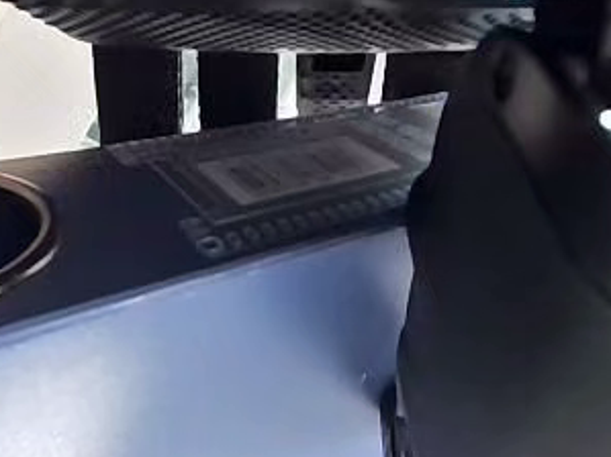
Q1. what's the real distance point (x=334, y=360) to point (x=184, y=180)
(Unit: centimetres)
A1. 3.0 centimetres

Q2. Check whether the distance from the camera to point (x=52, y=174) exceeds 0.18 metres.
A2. no

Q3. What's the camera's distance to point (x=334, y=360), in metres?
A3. 0.080 metres

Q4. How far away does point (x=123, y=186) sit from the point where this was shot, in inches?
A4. 3.1 inches

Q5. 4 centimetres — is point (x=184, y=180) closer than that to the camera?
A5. no

